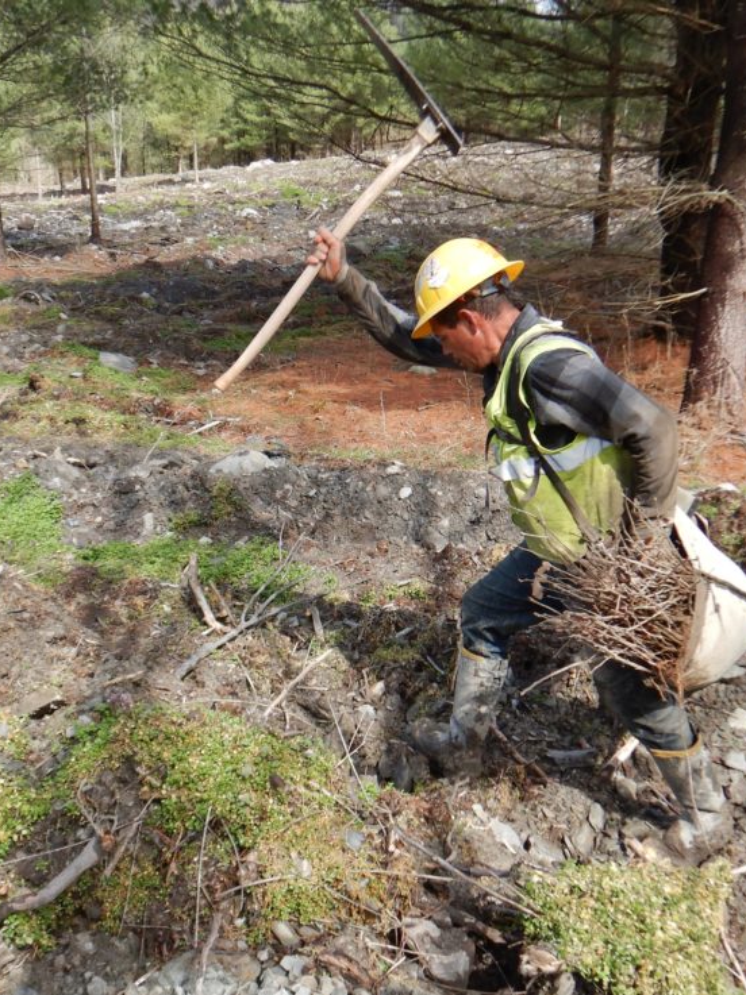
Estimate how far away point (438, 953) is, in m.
2.332
